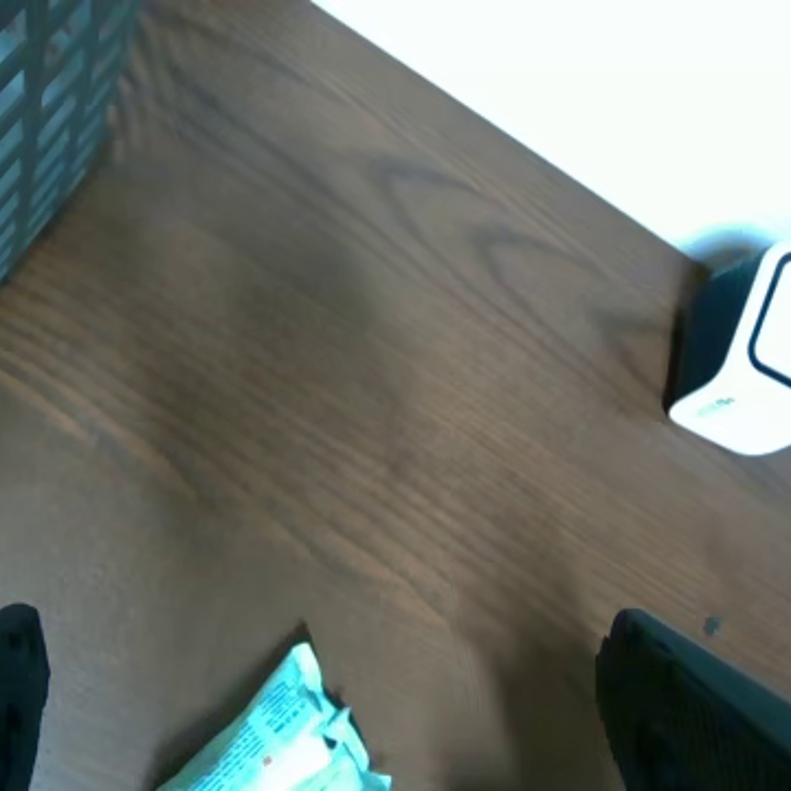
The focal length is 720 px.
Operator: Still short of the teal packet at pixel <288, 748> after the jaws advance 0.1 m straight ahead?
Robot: Yes.
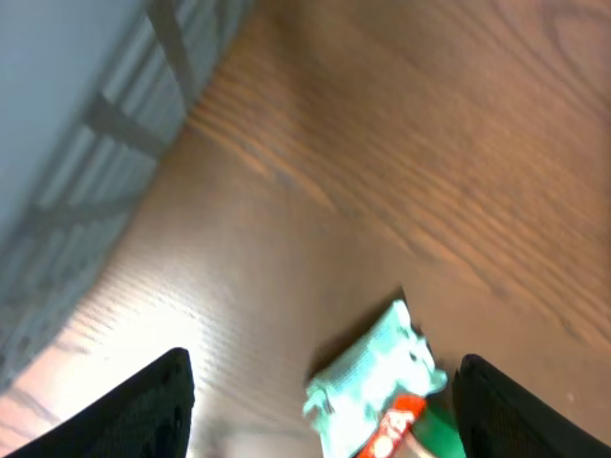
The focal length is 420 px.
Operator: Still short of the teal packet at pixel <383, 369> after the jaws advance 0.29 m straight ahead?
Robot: No.
